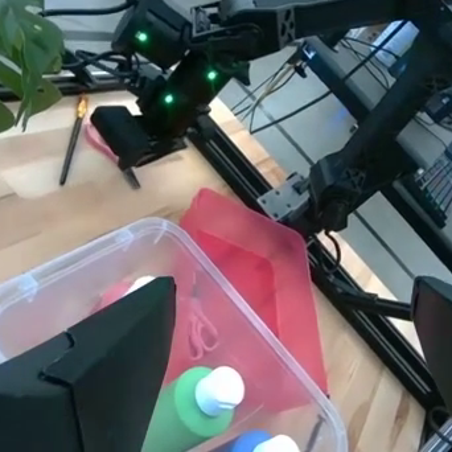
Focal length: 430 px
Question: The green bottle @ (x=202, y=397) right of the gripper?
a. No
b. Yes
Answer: a

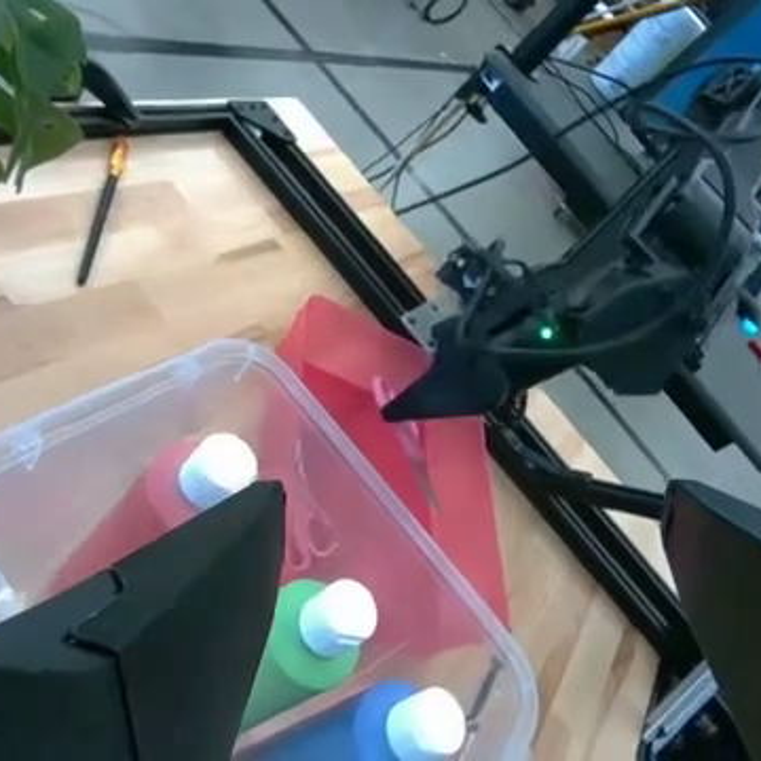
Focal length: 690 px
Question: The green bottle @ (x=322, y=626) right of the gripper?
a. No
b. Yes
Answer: a

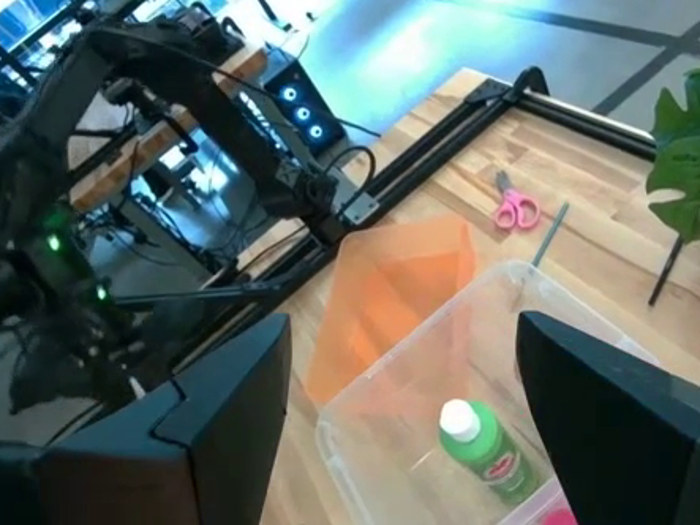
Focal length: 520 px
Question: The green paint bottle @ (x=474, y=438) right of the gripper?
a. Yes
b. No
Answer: a

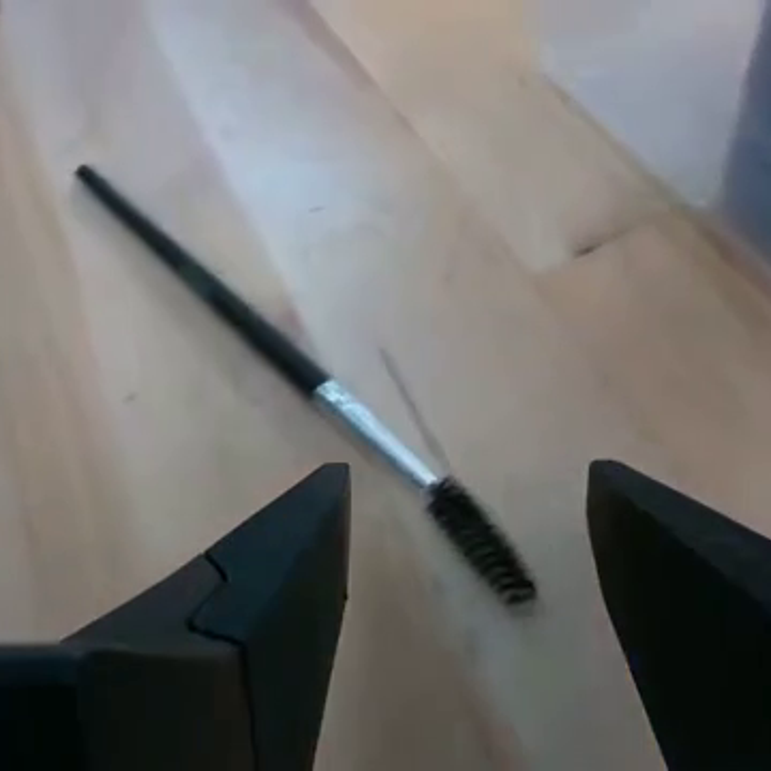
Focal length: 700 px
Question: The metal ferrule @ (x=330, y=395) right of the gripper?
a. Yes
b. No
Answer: b

